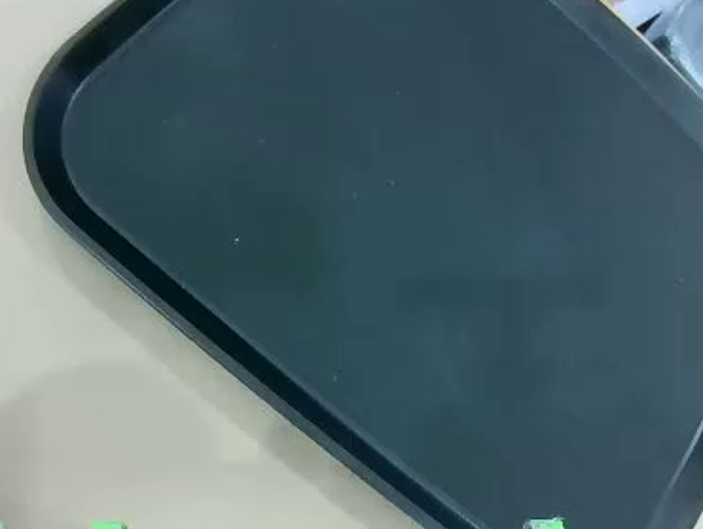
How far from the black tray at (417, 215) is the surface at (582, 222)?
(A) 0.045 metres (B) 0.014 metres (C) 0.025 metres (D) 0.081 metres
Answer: (D) 0.081 metres
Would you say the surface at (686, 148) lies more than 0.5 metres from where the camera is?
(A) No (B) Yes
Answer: (A) No
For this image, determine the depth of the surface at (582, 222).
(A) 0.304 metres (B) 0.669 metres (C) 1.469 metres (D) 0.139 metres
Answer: (A) 0.304 metres
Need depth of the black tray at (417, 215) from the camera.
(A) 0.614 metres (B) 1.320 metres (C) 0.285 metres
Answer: (C) 0.285 metres
